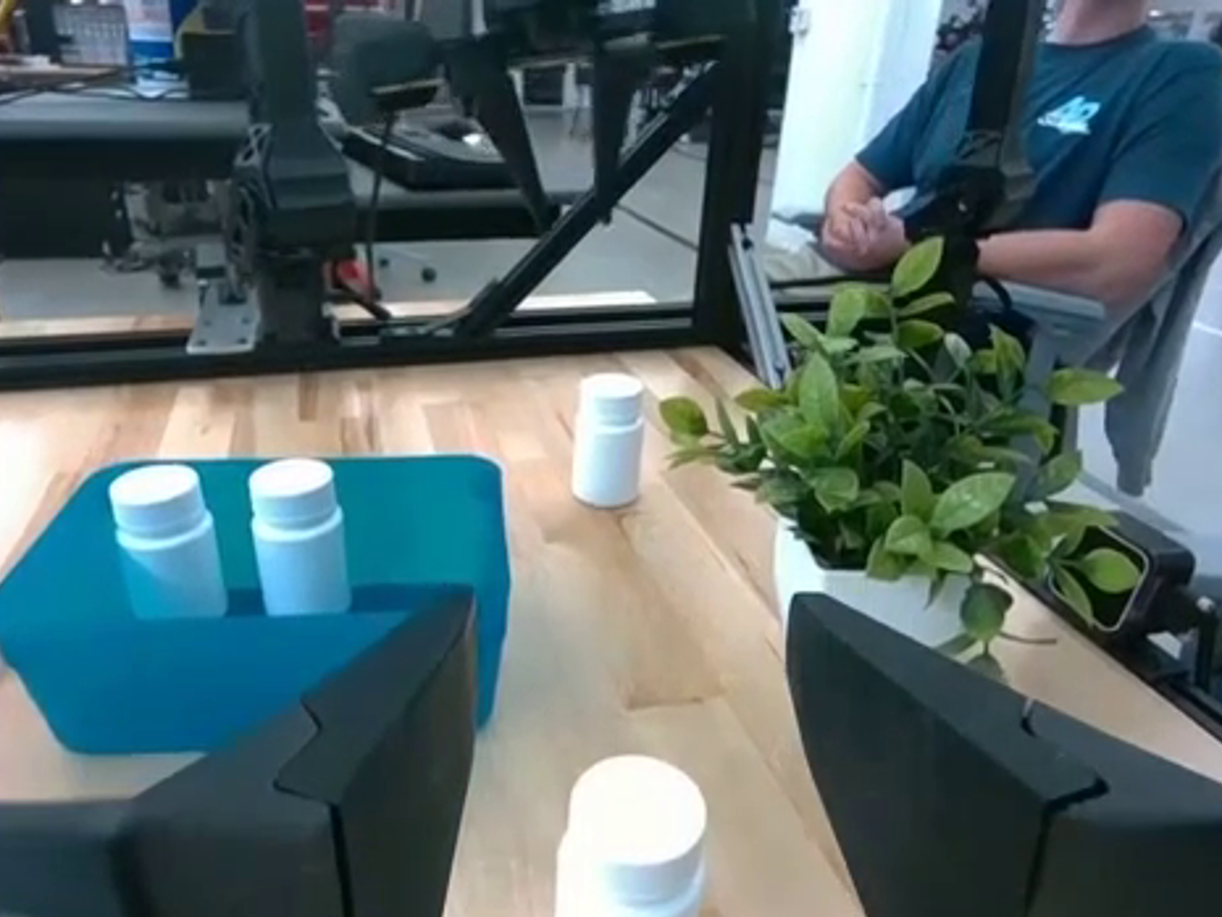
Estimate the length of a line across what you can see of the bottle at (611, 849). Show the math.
Physical size ≈ 3.9 cm
Opposite edges: (558, 849), (705, 849)
Apparent size = 705 − 558 = 147 px
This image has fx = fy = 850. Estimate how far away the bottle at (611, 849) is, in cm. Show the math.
Depth = focal length × physical size / apparent size = 850 × 3.9 / 147 = 22.6 cm
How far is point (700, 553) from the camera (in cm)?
46.4
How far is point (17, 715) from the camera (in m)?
0.339
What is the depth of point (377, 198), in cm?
105.8
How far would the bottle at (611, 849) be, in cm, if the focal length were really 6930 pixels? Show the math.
Depth = focal length × physical size / apparent size = 6930 × 3.9 / 147 = 183.9 cm
